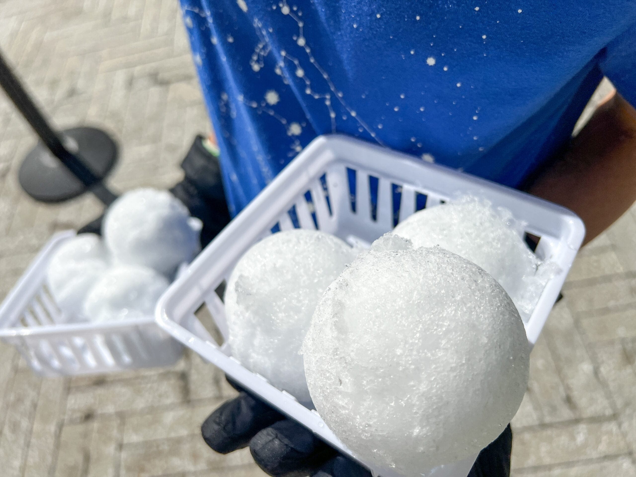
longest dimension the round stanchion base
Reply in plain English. I make the round stanchion base about 0.34 m.
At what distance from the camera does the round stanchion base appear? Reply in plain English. Somewhere near 2.29 m.
